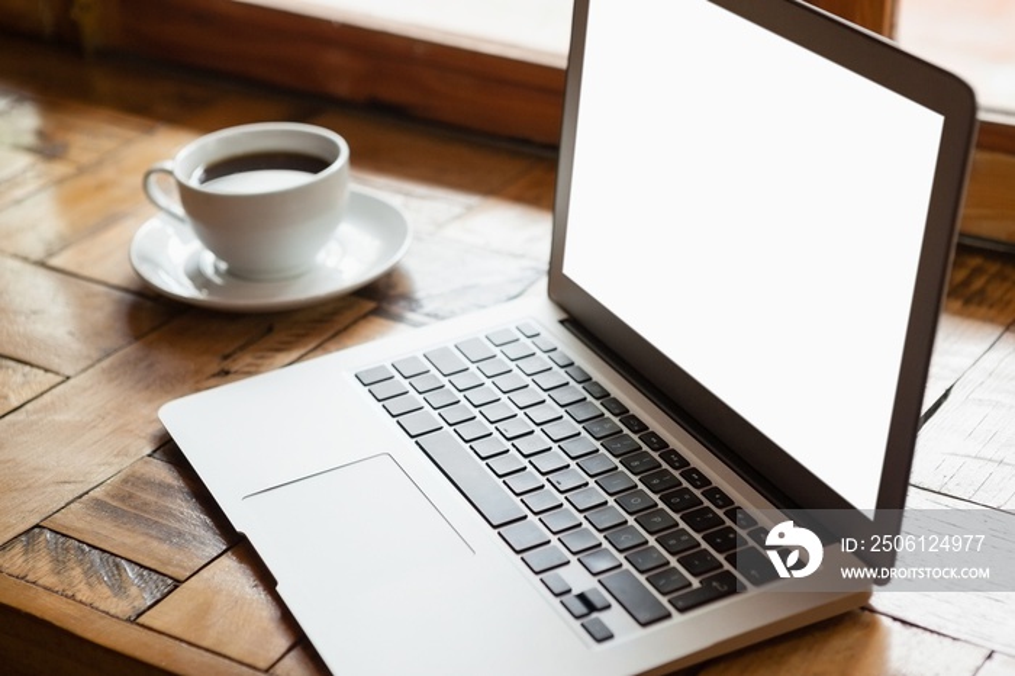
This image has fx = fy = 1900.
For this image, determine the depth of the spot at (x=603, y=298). 37.9 inches.
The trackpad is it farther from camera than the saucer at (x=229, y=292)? No.
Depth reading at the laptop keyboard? 34.4 inches.
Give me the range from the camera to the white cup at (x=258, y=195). 40.1 inches.
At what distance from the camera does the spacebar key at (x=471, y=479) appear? 34.5 inches.
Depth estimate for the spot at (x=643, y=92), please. 35.7 inches.
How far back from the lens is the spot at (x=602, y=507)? 33.6 inches.
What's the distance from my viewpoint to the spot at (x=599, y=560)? 32.4 inches.
